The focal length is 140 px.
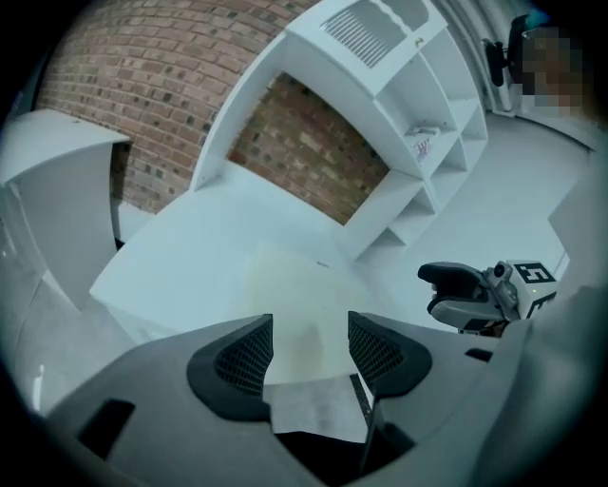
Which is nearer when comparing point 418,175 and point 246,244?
point 246,244

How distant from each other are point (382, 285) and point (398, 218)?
1.434 ft

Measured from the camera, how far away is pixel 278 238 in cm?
45.9

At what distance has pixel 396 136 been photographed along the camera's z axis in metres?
0.37

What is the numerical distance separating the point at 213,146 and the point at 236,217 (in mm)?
215

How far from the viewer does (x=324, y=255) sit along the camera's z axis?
56.9 cm

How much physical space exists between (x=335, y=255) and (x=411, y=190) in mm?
449

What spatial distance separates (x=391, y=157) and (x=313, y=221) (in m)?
0.49

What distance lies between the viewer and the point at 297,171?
66.3 cm

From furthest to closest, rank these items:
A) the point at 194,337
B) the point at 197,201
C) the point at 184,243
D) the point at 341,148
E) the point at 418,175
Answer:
the point at 341,148 > the point at 418,175 > the point at 197,201 > the point at 184,243 > the point at 194,337

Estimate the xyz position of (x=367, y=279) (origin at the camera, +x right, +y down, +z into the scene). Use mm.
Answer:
(290, 172, 668)

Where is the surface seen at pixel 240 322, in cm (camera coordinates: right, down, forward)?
(-3.6, 4.2, 6.8)

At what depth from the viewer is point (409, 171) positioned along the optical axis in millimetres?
526

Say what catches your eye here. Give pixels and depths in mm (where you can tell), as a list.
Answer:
- board (291,281)
- brick wall (305,143): 585 mm

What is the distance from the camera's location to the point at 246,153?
556mm

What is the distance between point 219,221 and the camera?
342 mm

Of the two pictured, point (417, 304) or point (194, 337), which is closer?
point (194, 337)

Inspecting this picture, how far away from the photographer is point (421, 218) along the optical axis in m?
0.70
